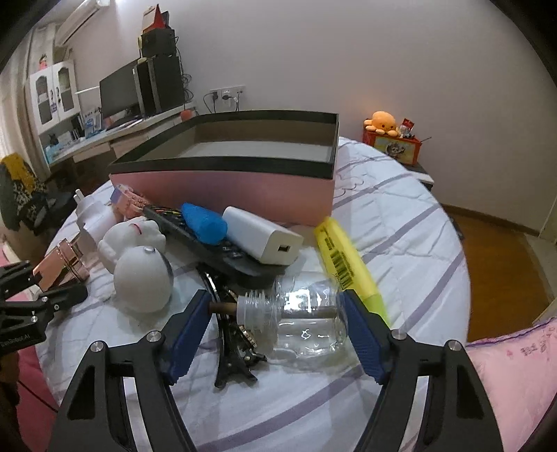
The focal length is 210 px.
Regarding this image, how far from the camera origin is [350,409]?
77 mm

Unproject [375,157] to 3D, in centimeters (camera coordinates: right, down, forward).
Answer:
(16.0, -12.8, 29.6)

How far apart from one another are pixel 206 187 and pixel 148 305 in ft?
0.385

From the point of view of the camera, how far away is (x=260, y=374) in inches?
3.79

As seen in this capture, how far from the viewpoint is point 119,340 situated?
10.6 cm

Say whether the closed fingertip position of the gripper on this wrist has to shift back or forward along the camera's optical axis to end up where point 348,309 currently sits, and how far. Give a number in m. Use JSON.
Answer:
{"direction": "back", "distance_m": 0.031}

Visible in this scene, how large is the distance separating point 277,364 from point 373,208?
0.169 m

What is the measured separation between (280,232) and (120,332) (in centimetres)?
13.3

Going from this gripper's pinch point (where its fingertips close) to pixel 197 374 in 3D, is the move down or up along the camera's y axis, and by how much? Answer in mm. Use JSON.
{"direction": "down", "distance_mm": 39}

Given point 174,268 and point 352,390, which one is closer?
point 352,390

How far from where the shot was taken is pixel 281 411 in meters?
0.080

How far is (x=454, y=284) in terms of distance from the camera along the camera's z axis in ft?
0.405

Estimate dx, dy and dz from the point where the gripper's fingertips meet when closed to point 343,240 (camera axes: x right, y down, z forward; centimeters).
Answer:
(4.8, -3.5, 1.8)

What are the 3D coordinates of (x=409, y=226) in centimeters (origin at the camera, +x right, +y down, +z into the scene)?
(12.9, -1.2, 17.6)

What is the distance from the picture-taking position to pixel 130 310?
0.412 feet

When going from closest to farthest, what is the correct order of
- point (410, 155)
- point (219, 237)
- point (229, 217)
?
point (219, 237), point (229, 217), point (410, 155)

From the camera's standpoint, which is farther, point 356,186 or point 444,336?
point 356,186

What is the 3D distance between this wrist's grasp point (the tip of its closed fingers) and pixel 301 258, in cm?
4.1

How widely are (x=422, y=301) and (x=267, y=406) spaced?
0.119 meters

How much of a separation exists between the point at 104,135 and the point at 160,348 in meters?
1.452

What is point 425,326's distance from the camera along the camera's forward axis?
0.104 meters

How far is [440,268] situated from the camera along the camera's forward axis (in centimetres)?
13.7

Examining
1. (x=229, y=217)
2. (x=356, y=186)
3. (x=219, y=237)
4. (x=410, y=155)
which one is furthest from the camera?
(x=410, y=155)

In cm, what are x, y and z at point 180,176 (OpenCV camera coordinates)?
(-9.0, -5.9, 18.7)

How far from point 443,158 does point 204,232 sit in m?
1.653

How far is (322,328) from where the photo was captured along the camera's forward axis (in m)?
0.103
